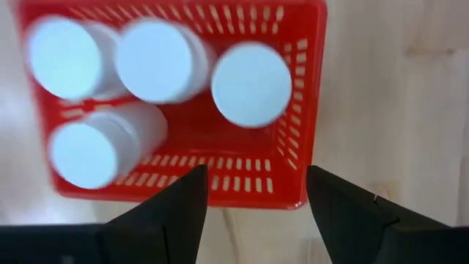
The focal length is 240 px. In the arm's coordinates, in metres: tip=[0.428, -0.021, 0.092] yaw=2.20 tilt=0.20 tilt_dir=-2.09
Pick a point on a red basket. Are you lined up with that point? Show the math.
Red basket: pixel (258, 158)
Where the gripper would land: (258, 141)
Gap right in the picture: about 0.000 m
Gap up in the picture: about -0.014 m
Picture right, in the arm's axes = (cos(yaw), sin(yaw)) = (cos(2.20), sin(2.20)) = (-0.589, 0.808)
Picture up, in the arm's axes = (-sin(yaw), cos(yaw)) = (-0.808, -0.589)
Move = gap right * picture right + gap up * picture up = 0.000 * (-0.589, 0.808) + (-0.014) * (-0.808, -0.589) = (0.011, 0.008) m
Target = tip + move = (0.428, -0.021) + (0.011, 0.008) = (0.439, -0.013) m
Length of the move = sqrt(0.011^2 + 0.008^2) = 0.014 m
Lined up (within 0.02 m)? 0.014 < 0.02, so yes
